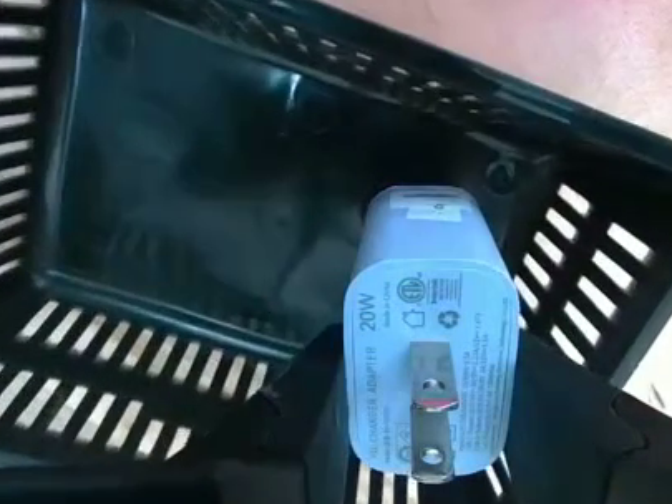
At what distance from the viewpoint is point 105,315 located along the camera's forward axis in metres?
0.163

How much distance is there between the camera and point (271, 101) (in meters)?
0.141

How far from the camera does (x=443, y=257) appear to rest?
3.24 inches

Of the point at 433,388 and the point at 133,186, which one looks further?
the point at 133,186

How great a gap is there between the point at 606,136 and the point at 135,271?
0.429 feet

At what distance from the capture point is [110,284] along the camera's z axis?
16.5cm

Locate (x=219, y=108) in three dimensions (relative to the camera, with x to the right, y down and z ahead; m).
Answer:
(-0.030, -0.037, 0.143)

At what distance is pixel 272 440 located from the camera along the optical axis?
6.3cm

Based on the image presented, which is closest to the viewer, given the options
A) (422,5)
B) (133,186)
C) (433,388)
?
(433,388)

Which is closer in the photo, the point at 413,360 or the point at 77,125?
the point at 413,360

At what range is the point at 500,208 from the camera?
14.6cm

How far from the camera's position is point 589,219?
12.4 cm

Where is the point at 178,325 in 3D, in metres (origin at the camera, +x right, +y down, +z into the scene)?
(-0.047, 0.022, 0.167)

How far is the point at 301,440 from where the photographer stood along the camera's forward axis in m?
0.063

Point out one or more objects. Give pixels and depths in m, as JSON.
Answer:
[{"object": "white plug-in charger", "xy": [432, 357], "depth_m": 0.085}]

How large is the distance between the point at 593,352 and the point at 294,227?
0.276ft

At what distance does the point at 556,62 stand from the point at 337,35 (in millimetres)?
75

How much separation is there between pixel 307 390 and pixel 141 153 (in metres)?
0.098
